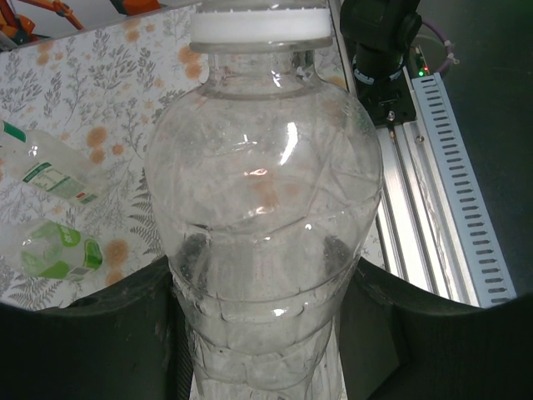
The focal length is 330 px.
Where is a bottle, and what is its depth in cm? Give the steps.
Pixel: (36, 157)
Edges: (38, 188), (60, 141)
Span in the image = sqrt((60 - 38)^2 + (188 - 141)^2) = 52 px
True span ≈ 6.8 cm
Depth = focal length * true span / span in the image = 330 * 6.8 / 52 = 43.2 cm
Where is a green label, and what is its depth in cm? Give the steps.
Pixel: (71, 237)
Edges: (59, 234), (79, 241)
Span in the image = sqrt((79 - 59)^2 + (241 - 234)^2) = 21 px
True span ≈ 2.7 cm
Depth = focal length * true span / span in the image = 330 * 2.7 / 21 = 42.4 cm
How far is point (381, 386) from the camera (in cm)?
7.4
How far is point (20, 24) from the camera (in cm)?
71.6
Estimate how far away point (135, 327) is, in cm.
6.9
